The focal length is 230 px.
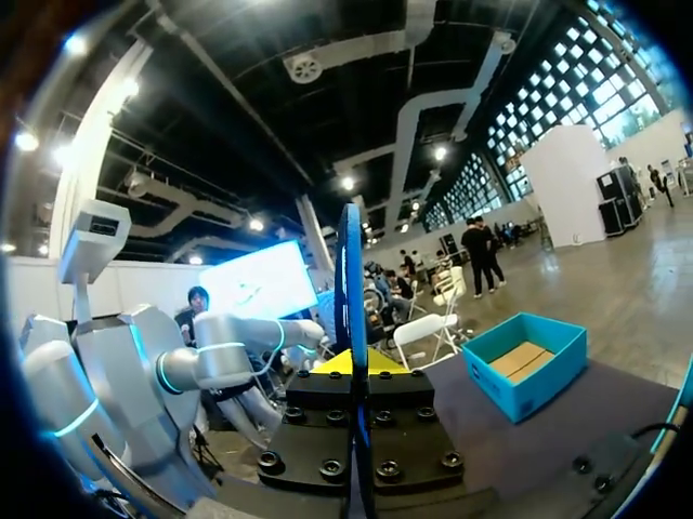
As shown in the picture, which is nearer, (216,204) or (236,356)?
(236,356)

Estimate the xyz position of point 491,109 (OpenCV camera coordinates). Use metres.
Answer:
(3.789, -4.594, 4.710)

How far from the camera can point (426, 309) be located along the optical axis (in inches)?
166.73

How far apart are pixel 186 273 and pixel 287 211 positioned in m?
3.803

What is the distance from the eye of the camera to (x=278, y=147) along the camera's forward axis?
14.466ft

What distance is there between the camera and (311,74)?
9.956ft

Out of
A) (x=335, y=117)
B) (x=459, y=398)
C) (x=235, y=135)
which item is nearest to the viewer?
(x=459, y=398)

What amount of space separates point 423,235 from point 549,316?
5.041m

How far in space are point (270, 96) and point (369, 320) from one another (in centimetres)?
434.1

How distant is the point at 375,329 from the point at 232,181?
4.521 meters

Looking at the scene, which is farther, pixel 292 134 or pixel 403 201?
pixel 403 201

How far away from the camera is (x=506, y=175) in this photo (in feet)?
18.624

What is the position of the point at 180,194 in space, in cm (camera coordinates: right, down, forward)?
(-389.3, -154.4, 355.4)

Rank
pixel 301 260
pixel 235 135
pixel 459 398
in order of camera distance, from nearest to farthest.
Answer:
pixel 459 398, pixel 301 260, pixel 235 135

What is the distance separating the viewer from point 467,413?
0.533m

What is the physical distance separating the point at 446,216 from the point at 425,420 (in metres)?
7.812

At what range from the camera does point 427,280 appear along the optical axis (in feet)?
20.908

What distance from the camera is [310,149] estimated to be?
4.874 metres

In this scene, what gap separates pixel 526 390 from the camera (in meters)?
0.381

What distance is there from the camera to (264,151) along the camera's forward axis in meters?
4.274

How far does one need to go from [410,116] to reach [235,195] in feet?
15.712

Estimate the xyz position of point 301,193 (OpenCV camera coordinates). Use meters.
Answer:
(-1.694, -2.052, 6.020)

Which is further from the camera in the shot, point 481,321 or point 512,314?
point 481,321
